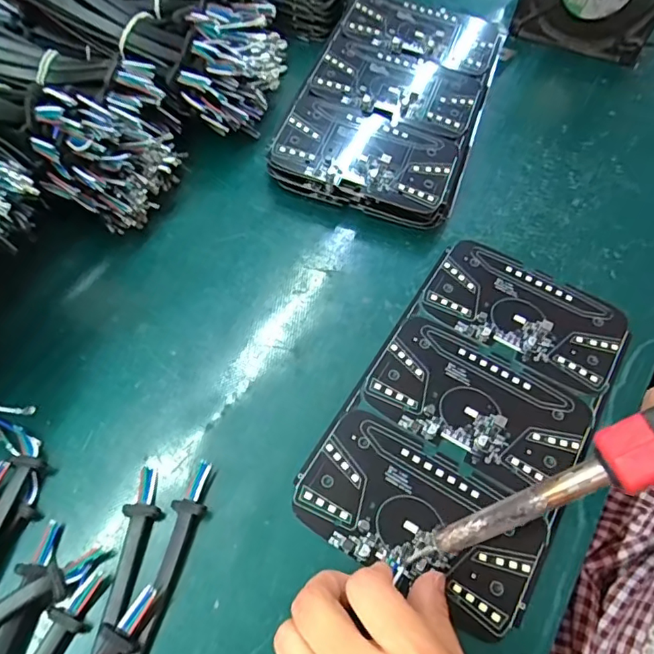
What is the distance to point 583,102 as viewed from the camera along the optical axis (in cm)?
47.2

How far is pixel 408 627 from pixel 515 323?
0.215m

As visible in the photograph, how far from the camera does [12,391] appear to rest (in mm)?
314

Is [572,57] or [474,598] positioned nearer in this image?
[474,598]

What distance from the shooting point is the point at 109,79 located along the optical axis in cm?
35.3

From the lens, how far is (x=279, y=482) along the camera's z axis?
0.292 meters

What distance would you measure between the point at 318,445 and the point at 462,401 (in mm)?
94

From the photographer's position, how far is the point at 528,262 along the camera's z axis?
38.0 cm

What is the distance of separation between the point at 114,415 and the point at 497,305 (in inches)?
10.24

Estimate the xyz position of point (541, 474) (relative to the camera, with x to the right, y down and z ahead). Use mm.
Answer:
(125, 86, 300)

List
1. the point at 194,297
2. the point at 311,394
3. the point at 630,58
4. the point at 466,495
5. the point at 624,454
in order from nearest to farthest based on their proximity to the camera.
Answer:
the point at 624,454, the point at 466,495, the point at 311,394, the point at 194,297, the point at 630,58

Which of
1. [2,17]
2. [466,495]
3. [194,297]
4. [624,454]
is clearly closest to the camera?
[624,454]

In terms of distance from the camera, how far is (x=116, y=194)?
13.88 inches

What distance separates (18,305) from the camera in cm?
34.5

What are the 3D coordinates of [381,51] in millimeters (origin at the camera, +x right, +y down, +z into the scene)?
(46, -232, 446)

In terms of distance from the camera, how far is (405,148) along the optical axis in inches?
15.57

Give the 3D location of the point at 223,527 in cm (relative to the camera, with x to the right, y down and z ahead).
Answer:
(-5.7, 11.1, 28.2)

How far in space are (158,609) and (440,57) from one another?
0.459 meters

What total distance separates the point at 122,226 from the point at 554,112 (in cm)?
37.9

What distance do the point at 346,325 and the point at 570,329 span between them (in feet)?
0.497

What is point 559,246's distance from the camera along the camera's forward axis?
0.391m

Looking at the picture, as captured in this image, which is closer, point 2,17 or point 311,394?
point 311,394

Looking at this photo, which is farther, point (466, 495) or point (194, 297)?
point (194, 297)
